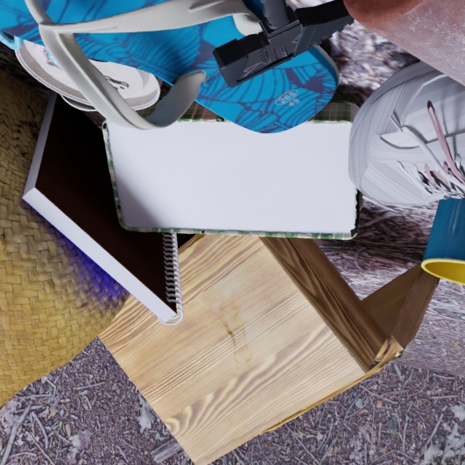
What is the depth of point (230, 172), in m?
0.626
